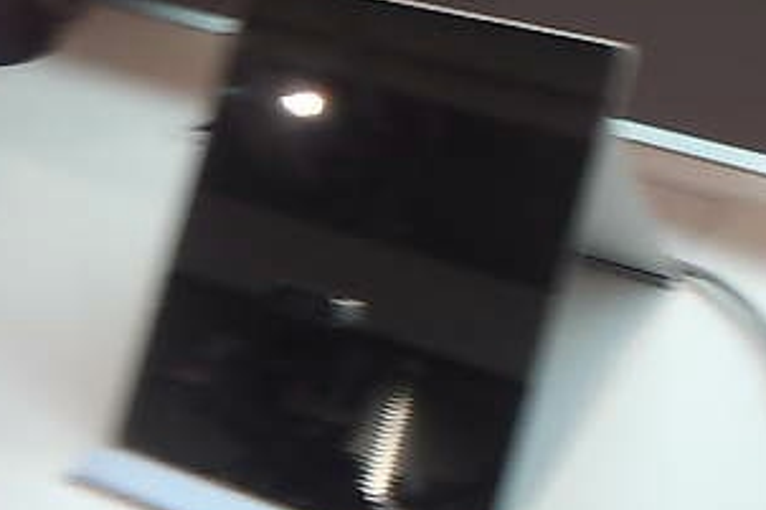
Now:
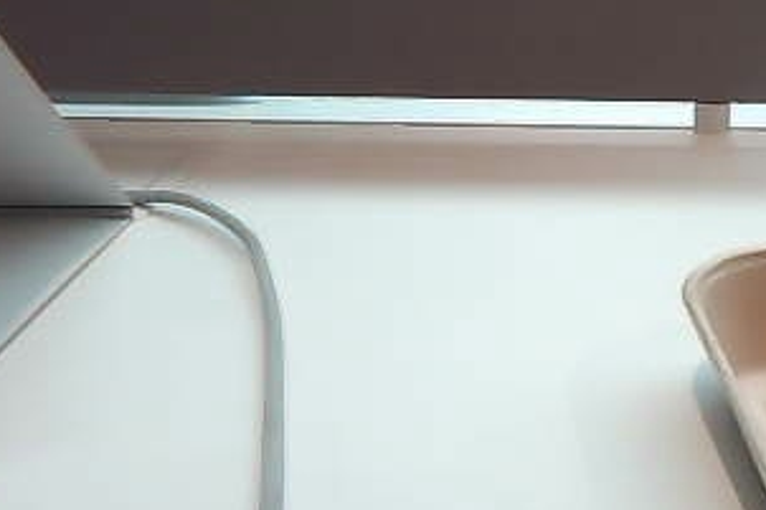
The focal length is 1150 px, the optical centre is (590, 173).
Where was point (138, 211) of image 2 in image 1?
[679, 284]
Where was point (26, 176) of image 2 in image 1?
[599, 240]
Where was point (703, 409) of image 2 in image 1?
out of view
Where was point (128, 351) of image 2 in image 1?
[686, 466]
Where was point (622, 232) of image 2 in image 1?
out of view
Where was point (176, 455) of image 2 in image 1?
out of view
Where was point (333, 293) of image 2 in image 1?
out of view
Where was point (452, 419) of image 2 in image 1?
out of view
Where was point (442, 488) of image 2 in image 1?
out of view
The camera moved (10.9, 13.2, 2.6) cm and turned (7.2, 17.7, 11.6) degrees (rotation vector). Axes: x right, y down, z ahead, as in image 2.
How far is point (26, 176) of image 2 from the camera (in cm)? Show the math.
Match in image 1: (599, 240)
Lens distortion: small
With the camera's turn undone = (599, 240) rotated by (-7.2, -17.7, -11.6) degrees = (262, 428)
Shift in y = 428 − 176 = 252 px
Pixels from centre = 428 − 173 = 255 px
Depth = (focal length × move down − pixels from centre × move ahead) / shift = (1150 × 13.2 − 255 × 2.6) / 252 = (15180 − 663) / 252 = 14517 / 252 = 57.6 cm
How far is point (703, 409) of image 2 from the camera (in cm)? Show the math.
Match in image 1: out of view, so can't triangulate
Estimated depth ≈ 43.2 cm
